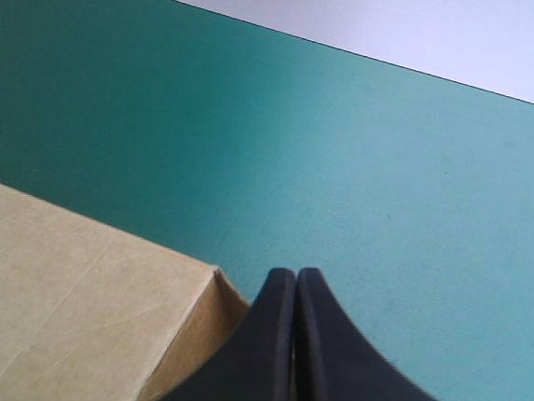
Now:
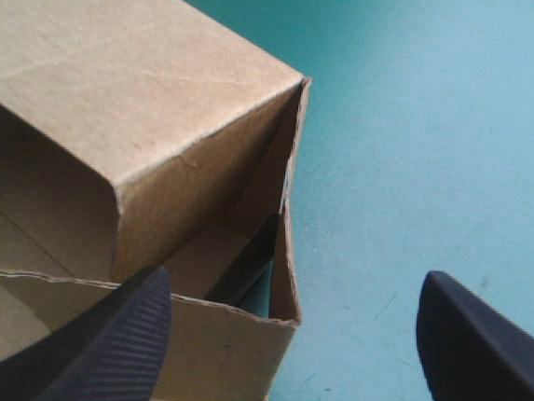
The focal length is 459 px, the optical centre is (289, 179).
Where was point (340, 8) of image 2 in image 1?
[248, 118]
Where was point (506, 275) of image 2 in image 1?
[411, 354]
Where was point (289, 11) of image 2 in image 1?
[202, 129]
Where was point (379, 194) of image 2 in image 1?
hidden
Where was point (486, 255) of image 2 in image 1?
[393, 339]
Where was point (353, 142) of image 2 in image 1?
[270, 249]
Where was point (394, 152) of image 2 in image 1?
[307, 252]
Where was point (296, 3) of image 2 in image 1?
[208, 119]
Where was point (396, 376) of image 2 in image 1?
out of view
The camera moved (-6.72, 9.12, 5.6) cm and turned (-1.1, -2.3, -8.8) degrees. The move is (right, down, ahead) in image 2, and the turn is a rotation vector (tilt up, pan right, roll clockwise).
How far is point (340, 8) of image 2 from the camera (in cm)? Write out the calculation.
Same point in image 1: (248, 118)
Lens distortion: small
With the camera's turn undone = (248, 118) rotated by (1.1, 2.3, 8.8) degrees = (277, 105)
Shift in y = 105 - 8 = 97 px
Pixels from centre = 105 - 179 = -74 px
Depth = (focal length × move down - pixels from centre × move ahead) / shift = (459 × 9.12 - (-74) × 5.6) / 97 = (4186.08 - (-414.4)) / 97 = 4600.48 / 97 = 47.4 cm
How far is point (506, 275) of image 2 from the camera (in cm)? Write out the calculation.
Same point in image 1: (411, 354)
Lens distortion: small
With the camera's turn undone = (411, 354) rotated by (1.1, 2.3, 8.8) degrees = (402, 364)
Shift in x = 402 - 506 = -104 px
Pixels from centre = 402 - 289 = 113 px
Depth = (focal length × move right - pixels from centre × move ahead) / shift = (459 × (-6.72) - 113 × 5.6) / (-104) = (-3084.48 - 632.8) / (-104) = -3717.28 / (-104) = 35.7 cm
